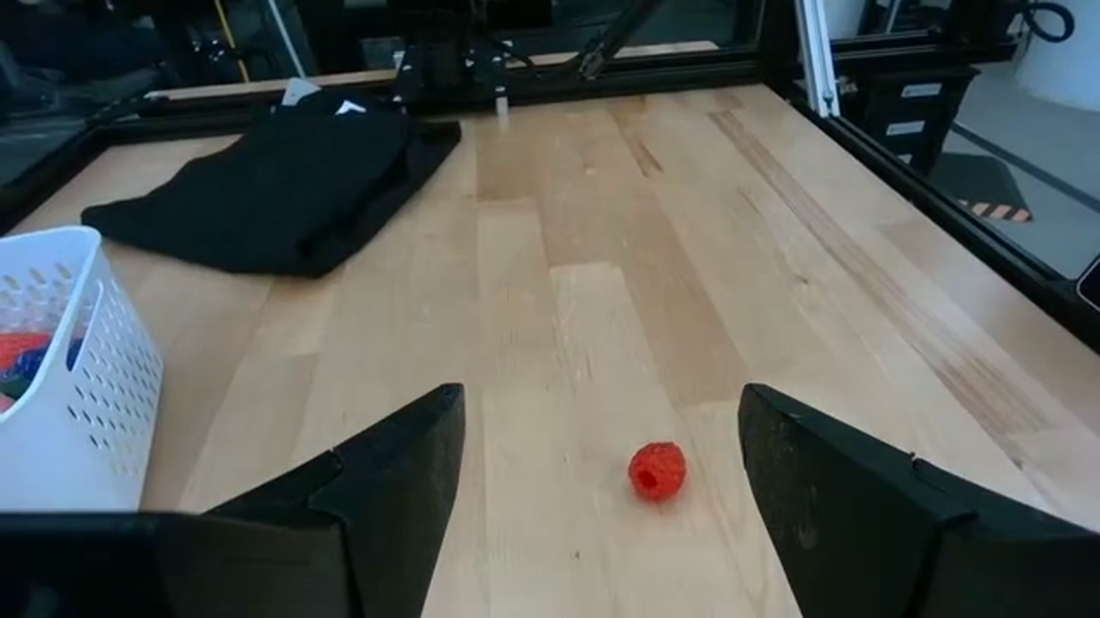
Input: How wide is the red berry, for grasping purposes (cm)?
Output: 2.5 centimetres
Input: depth from camera for the red berry
Use cm.
Output: 23.2 centimetres
